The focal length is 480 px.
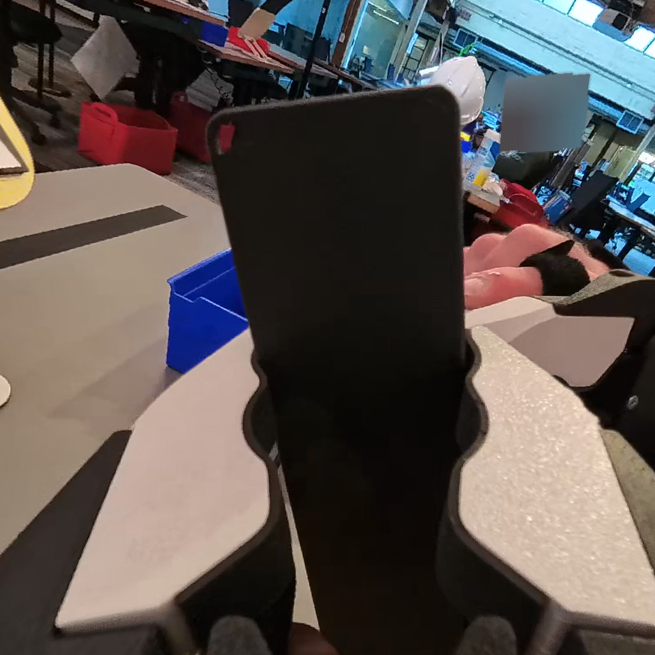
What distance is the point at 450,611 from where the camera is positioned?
0.453ft

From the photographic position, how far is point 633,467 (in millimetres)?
77

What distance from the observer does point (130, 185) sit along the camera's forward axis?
2.991 ft

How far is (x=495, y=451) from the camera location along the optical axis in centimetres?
8.2

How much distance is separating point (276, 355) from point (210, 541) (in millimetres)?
48

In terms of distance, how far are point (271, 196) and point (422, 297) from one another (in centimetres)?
3.6

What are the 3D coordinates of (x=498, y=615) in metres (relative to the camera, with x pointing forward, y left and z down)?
(0.062, -0.024, 0.040)

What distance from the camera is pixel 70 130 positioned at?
3.148m

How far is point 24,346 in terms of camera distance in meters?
0.486

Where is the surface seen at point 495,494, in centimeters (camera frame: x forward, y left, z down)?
(7.3, -2.7, 2.7)

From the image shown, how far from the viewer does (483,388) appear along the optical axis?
9.8 centimetres

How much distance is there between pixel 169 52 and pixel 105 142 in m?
0.889

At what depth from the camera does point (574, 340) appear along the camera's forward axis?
0.156 metres

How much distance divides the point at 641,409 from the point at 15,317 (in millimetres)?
551

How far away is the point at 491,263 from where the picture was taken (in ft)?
0.689

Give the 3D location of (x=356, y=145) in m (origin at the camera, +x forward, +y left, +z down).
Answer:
(0.093, -0.006, -0.033)
